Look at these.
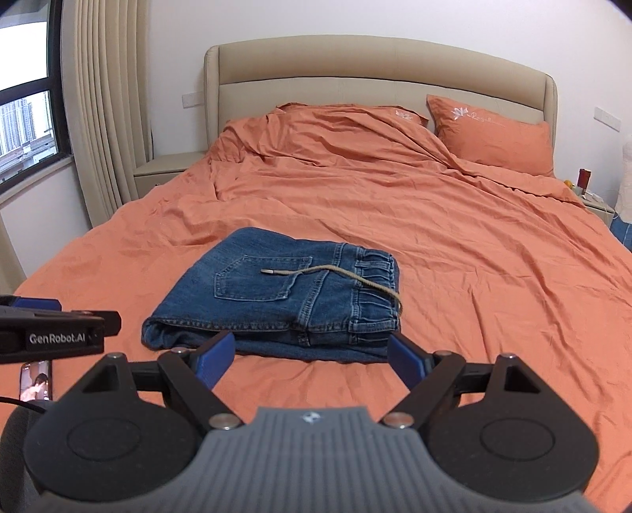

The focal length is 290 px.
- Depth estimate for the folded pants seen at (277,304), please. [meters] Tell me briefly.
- Roughly 0.376 meters.
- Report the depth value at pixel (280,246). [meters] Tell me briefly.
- 0.538 meters, roughly.
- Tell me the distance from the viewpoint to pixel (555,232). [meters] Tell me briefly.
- Roughly 0.621 meters.
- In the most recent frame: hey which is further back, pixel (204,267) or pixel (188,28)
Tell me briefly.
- Pixel (188,28) is the more distant one.
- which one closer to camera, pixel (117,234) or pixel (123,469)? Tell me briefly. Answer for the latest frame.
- pixel (123,469)
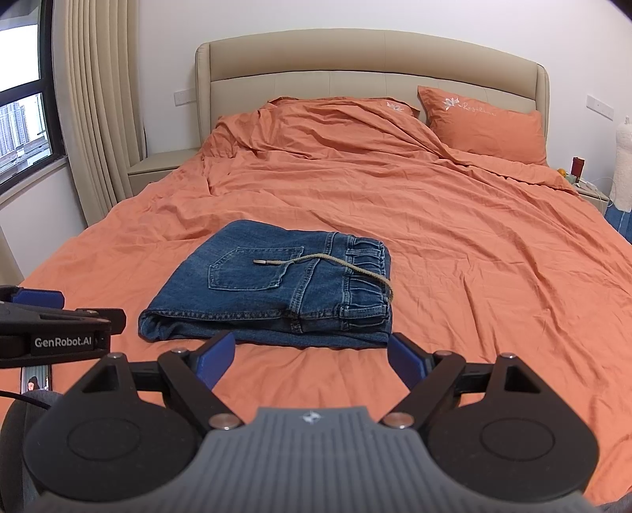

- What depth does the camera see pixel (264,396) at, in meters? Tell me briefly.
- Estimated at 0.313 meters.
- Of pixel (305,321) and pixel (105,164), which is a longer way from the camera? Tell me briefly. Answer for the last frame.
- Pixel (105,164), by depth.
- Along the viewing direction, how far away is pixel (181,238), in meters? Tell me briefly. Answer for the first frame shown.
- 0.594 meters from the camera.
